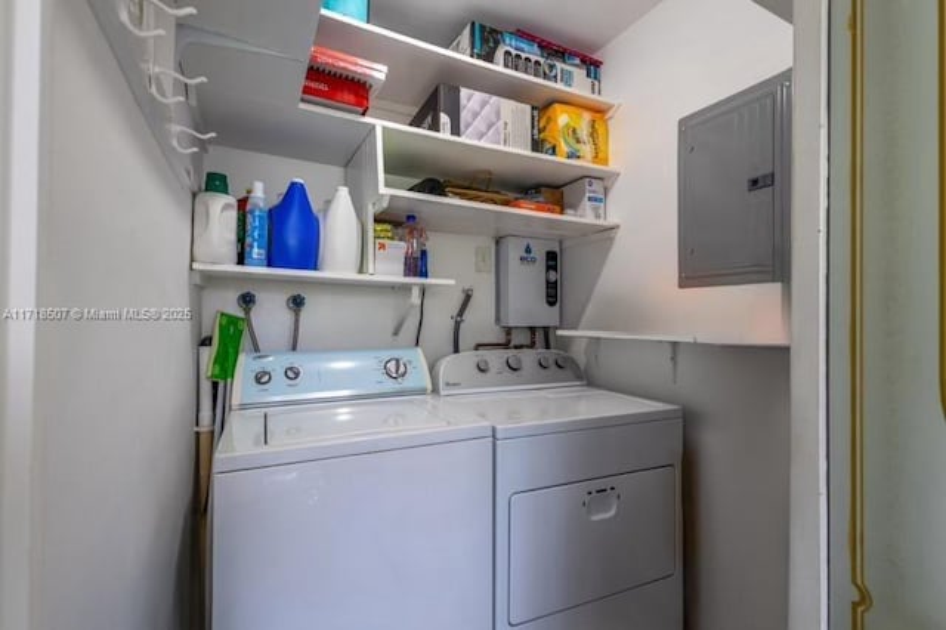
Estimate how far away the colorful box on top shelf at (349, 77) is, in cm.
139.5
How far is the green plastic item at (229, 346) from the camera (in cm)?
151.7
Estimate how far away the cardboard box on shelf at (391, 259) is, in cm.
164.3
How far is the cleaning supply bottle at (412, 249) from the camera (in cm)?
178.6
